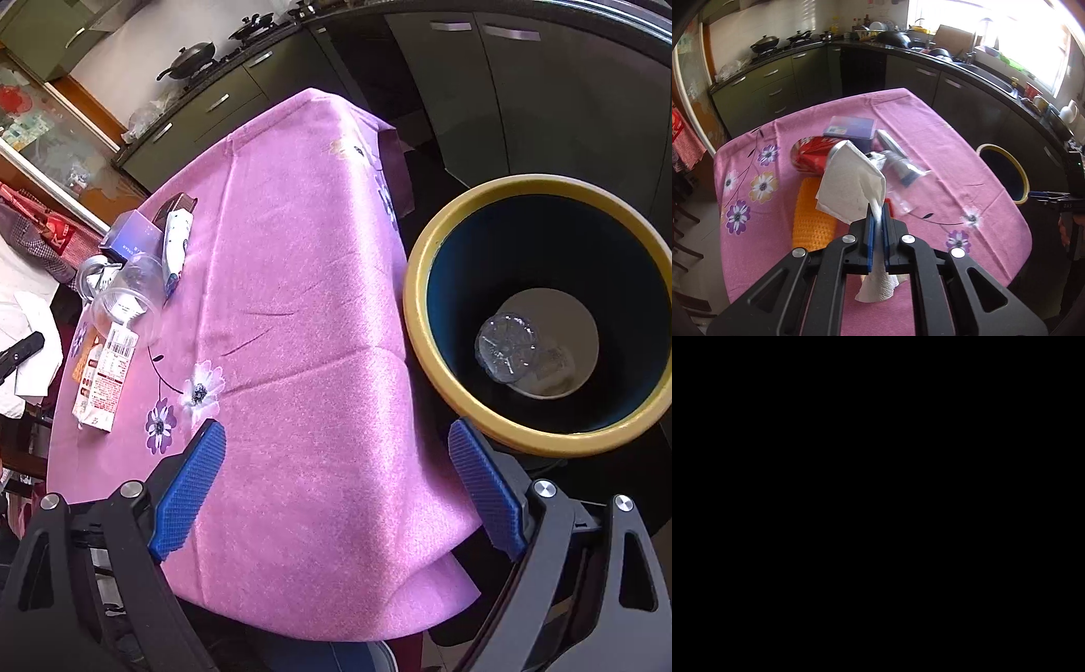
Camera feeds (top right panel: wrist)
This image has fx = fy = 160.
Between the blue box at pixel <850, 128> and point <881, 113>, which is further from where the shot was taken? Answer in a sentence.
Point <881, 113> is deeper.

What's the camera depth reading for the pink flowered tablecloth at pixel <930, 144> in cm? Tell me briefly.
Looks like 34.2 cm.

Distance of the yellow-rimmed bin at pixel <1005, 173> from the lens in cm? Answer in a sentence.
It's about 44.1 cm away.

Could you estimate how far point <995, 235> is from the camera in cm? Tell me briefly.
About 21.0 cm from the camera.

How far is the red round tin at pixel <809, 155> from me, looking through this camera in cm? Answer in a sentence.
The red round tin at pixel <809, 155> sits about 20.8 cm away.

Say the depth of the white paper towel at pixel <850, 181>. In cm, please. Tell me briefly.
Estimated at 11.4 cm.

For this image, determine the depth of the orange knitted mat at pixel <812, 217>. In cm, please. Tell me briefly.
20.3 cm, roughly.

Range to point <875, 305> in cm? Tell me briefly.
Approximately 15.2 cm.

